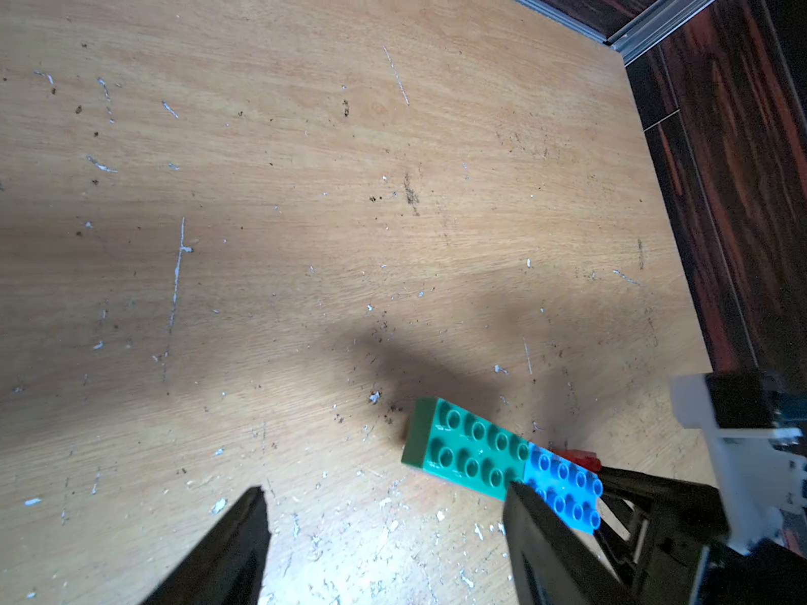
if the hand moves 2.5 cm straight ahead, does it still fall short of the green brick
(Y/N)
Y.
State the lateral offset of the green brick with respect to the gripper tips. (Unit: centimeters) Round it. Positive means right.
4
